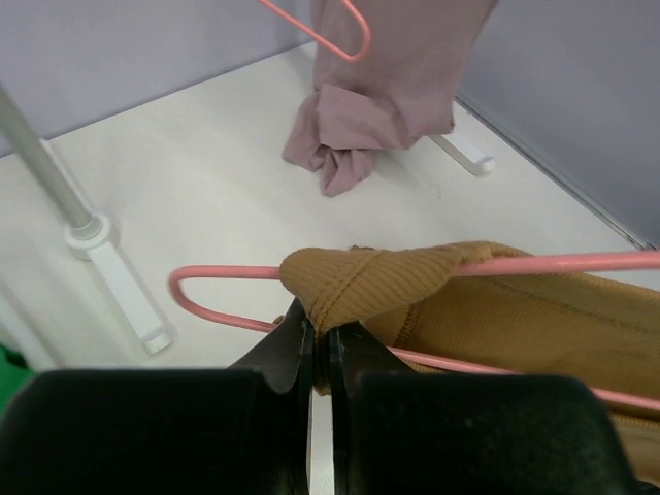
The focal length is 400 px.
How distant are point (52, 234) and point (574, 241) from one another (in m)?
0.710

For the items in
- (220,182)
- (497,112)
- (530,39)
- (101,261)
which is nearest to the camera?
(101,261)

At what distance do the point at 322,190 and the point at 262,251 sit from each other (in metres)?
0.128

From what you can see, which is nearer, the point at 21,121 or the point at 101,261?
the point at 21,121

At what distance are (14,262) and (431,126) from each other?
0.534 meters

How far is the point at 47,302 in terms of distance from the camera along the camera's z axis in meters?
0.466

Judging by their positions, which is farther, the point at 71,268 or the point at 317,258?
the point at 71,268

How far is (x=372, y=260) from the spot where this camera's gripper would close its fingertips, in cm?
4.7

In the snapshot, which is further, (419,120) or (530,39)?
(530,39)

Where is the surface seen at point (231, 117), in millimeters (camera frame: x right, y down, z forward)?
(-161, -216, 645)

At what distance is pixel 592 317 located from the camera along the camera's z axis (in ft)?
0.500

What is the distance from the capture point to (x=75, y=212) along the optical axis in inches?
17.72

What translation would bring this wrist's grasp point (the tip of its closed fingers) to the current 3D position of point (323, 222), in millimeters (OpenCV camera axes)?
(-9, -59, 404)

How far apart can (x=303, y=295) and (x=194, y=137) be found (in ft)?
1.887

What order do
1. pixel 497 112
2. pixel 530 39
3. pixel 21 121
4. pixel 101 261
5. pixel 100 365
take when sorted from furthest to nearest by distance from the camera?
pixel 497 112, pixel 530 39, pixel 101 261, pixel 100 365, pixel 21 121

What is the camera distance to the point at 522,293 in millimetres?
150

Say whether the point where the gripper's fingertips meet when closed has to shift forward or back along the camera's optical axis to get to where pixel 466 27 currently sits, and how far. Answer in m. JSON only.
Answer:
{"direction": "forward", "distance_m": 0.247}

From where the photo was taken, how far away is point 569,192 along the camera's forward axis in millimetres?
640

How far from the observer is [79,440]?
0.031 meters

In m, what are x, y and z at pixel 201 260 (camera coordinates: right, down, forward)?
(-0.164, 0.012, 0.508)

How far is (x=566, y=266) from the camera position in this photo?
105mm

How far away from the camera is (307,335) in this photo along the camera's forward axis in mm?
102

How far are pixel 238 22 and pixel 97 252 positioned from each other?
0.427m

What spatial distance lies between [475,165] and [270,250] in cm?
33.5

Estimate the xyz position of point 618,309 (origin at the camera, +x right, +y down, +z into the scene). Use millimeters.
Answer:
(108, 22, 149)

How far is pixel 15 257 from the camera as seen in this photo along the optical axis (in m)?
0.492

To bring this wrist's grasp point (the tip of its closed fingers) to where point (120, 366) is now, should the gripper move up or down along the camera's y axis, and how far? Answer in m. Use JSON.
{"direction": "down", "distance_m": 0.106}
